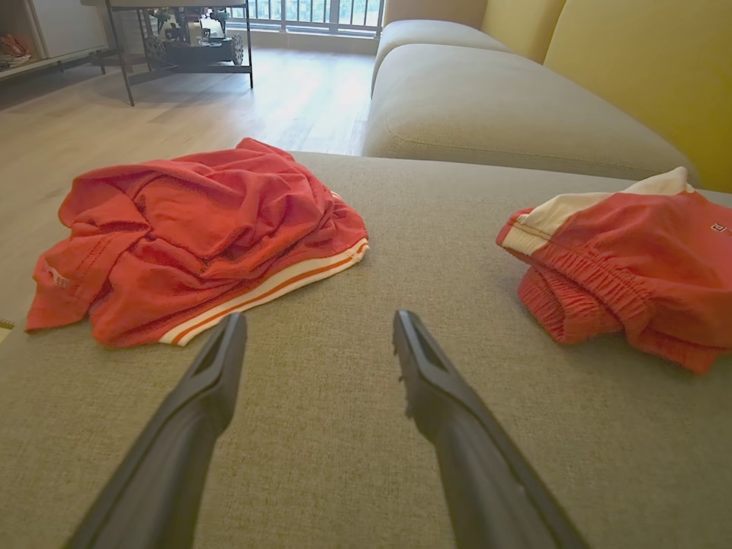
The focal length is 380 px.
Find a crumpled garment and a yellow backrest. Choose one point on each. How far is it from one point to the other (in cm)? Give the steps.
Crumpled garment: pixel (195, 221), depth ~ 25.1 cm
Yellow backrest: pixel (682, 68), depth ~ 66.6 cm
Offset across the image ~ 84.2 cm
Depth offset = 66.6 - 25.1 = 41.5 cm
Total distance = sqrt(offset across the image**2 + depth offset**2) = sqrt(84.2**2 + 41.5**2) = 93.9 cm
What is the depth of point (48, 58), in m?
1.744
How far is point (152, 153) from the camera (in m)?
1.311
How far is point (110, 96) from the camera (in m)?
1.790
